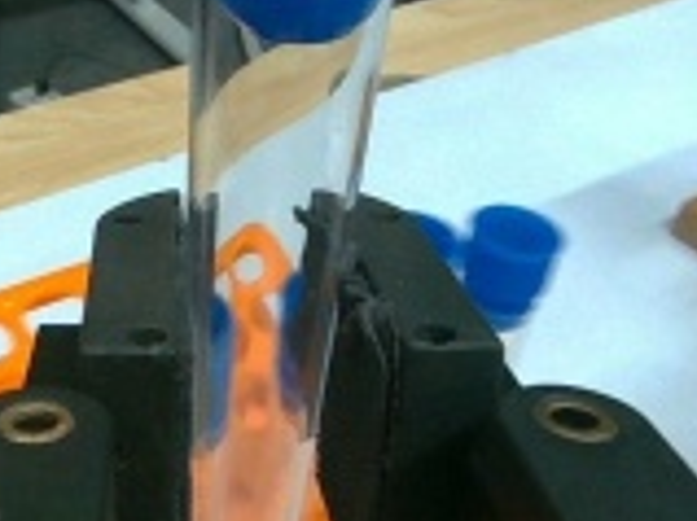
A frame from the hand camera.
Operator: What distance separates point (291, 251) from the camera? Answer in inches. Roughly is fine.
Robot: 3 in
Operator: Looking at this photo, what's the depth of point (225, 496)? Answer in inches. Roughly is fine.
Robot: 3 in
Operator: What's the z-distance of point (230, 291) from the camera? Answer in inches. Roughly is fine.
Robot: 3 in
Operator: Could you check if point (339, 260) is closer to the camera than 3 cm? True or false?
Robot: false
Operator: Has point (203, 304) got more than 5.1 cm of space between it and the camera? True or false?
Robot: true
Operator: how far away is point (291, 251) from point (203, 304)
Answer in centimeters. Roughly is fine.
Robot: 1 cm
